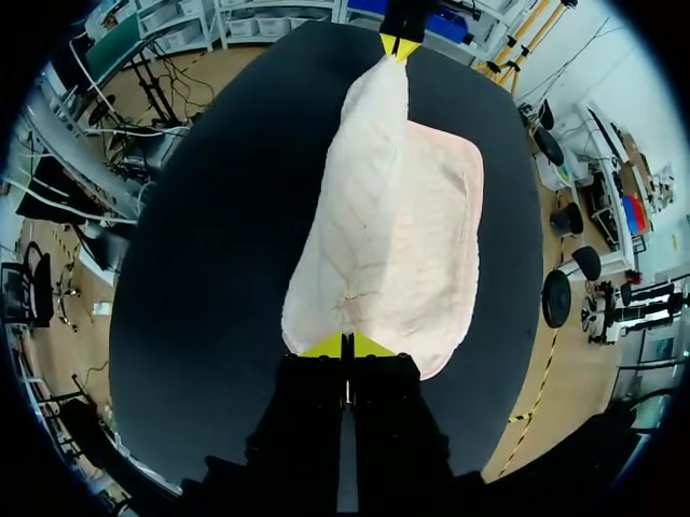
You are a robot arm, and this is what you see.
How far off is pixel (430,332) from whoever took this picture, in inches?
Approximately 9.4 in.
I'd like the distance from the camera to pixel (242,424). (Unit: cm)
Approximately 19.9 cm.
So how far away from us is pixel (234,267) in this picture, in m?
Approximately 0.242 m.
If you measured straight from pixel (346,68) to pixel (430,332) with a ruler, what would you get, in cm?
Approximately 49.2 cm.
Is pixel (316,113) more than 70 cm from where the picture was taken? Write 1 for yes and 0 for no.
0
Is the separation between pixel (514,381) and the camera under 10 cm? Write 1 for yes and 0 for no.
0
